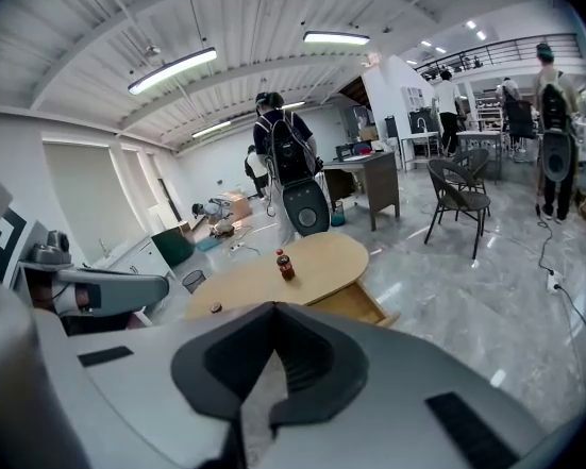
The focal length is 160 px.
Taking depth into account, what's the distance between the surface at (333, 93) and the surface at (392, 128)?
Approx. 2.38 meters
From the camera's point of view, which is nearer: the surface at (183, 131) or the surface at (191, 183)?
The surface at (183, 131)
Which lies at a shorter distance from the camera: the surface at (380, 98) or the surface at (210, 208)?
The surface at (210, 208)
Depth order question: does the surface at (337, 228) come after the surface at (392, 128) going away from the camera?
No
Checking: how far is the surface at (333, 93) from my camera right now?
Approx. 4.15 meters
